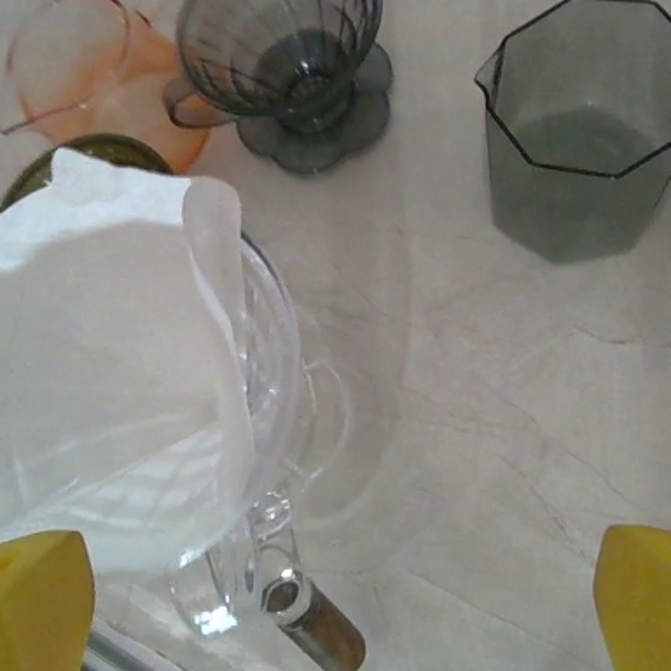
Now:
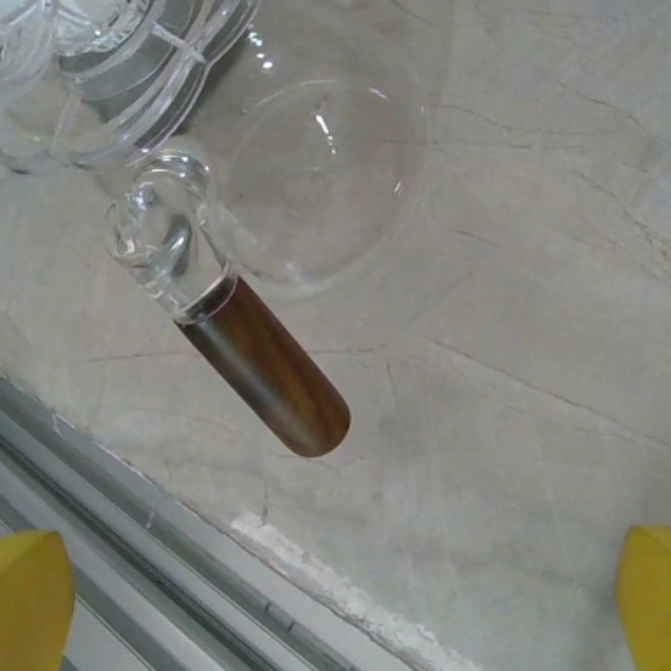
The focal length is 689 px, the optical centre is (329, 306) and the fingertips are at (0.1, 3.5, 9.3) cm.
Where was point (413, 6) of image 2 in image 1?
[378, 302]
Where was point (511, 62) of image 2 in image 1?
[452, 363]
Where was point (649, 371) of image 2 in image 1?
[549, 599]
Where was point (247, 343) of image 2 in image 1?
[323, 634]
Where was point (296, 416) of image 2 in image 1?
[339, 661]
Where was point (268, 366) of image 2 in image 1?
[331, 640]
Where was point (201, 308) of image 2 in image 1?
[300, 622]
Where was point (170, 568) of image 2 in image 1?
out of view
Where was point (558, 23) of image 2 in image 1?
[483, 340]
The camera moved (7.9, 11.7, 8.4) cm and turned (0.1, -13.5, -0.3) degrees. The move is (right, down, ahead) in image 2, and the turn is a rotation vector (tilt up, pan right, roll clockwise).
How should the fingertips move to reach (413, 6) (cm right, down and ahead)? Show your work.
Match in image 1: (378, 302)
Lens distortion: small
Without the rotation = (378, 302) rotated by (-0.1, 13.5, 0.3) degrees = (547, 304)
Disparity in y = 304 - 6 = 298 px
Pixels from centre = 304 - 306 = -2 px
Depth = (focal length * move down - pixels from centre * move ahead) / disparity = (689 * 11.7 - (-2) * 8.4) / 298 = (8061.3 - (-16.8)) / 298 = 8078.1 / 298 = 27.1 cm
Right of the camera = (x - centre x) * depth / focal length = (413 - 329) * 27.1 / 689 = 3.3 cm
Down from the camera = (y - centre y) * depth / focal length = (6 - 306) * 27.1 / 689 = -11.8 cm
From the fingertips = (right, down, depth) - fingertips = (3.3, -11.8, 27.1) - (0.1, 3.5, 9.3) = (3.2, -15.3, 17.8) cm
Between the fingers? no
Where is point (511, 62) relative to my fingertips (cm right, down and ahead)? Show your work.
Match in image 1: (452, 363)
Lens distortion: small
Without the rotation = (452, 363) rotated by (-0.1, 13.5, 0.3) degrees = (630, 370)
Disparity in y = 370 - 62 = 308 px
Pixels from centre = 370 - 306 = 64 px
Depth = (focal length * move down - pixels from centre * move ahead) / disparity = (689 * 11.7 - 64 * 8.4) / 308 = (8061.3 - 537.6) / 308 = 7523.7 / 308 = 24.4 cm
Right of the camera = (x - centre x) * depth / focal length = (511 - 329) * 24.4 / 689 = 6.4 cm
Down from the camera = (y - centre y) * depth / focal length = (62 - 306) * 24.4 / 689 = -8.6 cm
From the fingertips = (right, down, depth) - fingertips = (6.4, -8.6, 24.4) - (0.1, 3.5, 9.3) = (6.3, -12.1, 15.1) cm
Between the fingers? no
